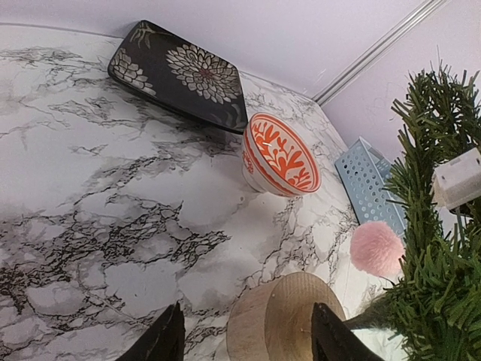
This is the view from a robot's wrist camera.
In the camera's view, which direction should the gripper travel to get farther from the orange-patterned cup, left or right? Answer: left
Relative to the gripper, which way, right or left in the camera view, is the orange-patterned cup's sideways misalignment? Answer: right
